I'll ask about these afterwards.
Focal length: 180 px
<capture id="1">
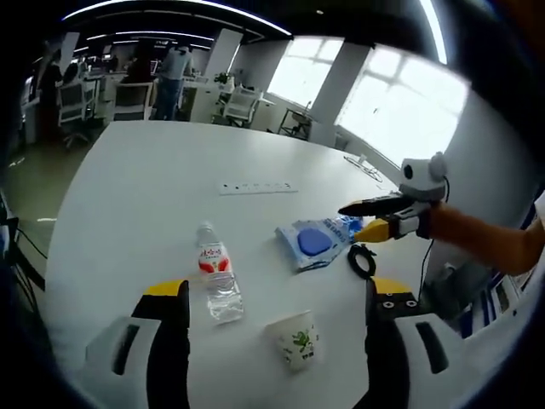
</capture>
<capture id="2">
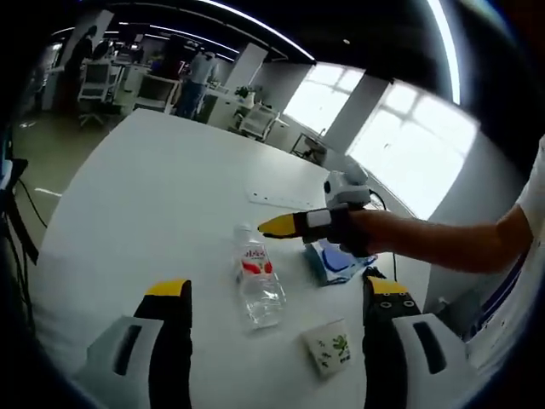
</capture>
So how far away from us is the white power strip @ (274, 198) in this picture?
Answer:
549 mm
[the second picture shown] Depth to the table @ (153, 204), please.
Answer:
280 mm
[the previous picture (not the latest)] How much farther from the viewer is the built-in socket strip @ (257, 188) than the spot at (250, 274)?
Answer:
231 mm
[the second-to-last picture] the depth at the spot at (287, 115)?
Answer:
3158 mm
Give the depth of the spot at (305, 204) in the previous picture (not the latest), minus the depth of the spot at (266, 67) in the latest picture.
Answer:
-4906 mm
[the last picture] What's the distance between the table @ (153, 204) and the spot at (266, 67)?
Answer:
7346 mm
